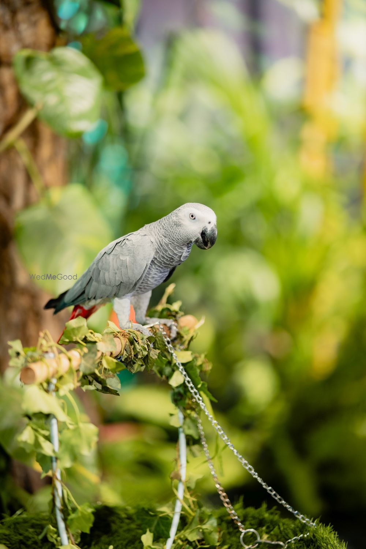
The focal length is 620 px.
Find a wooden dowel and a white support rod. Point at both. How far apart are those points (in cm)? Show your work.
Wooden dowel: pixel (49, 368), depth ≈ 88.7 cm
White support rod: pixel (56, 469), depth ≈ 92.3 cm
Difference across the image ≈ 15.8 cm
Depth difference = 92.3 − 88.7 = 3.6 cm
Total distance = √(difference across the image² + depth difference²) = √(15.8² + 3.6²) = 16.2 cm
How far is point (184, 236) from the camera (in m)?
0.992
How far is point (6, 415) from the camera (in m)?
1.338
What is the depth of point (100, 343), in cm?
91.4
